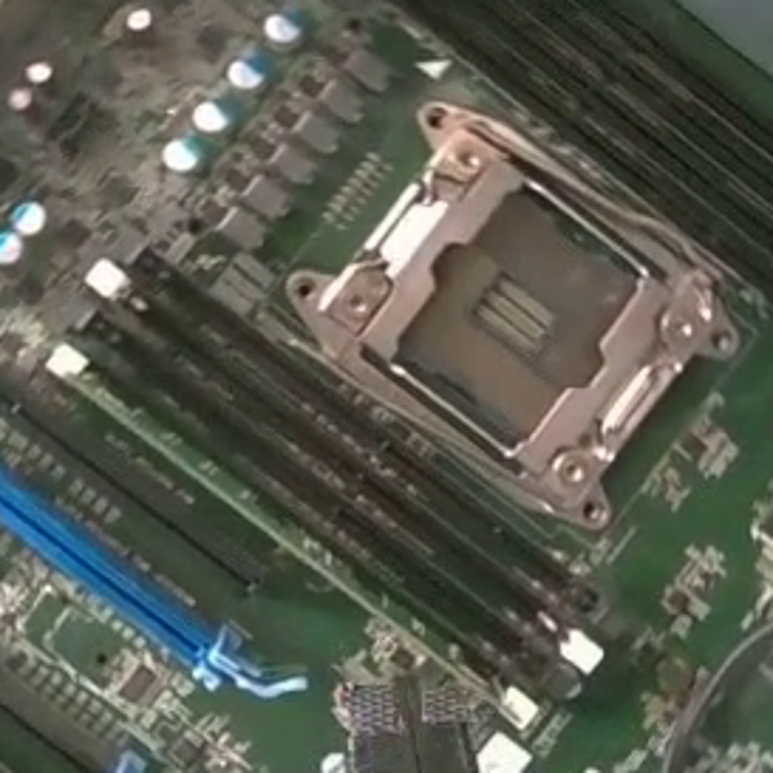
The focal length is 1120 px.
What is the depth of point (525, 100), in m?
0.291
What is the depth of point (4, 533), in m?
0.286
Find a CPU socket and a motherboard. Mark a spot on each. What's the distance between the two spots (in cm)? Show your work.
CPU socket: at (528, 324), depth ≈ 29.0 cm
Motherboard: at (375, 304), depth ≈ 28.4 cm
Difference across the image ≈ 4.0 cm
Depth difference = 29.0 - 28.4 = 0.6 cm
Straight-line distance = sqrt(difference across the image^2 + depth difference^2) = sqrt(4.0^2 + 0.6^2) = 4.0 cm
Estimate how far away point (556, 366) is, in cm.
28.9
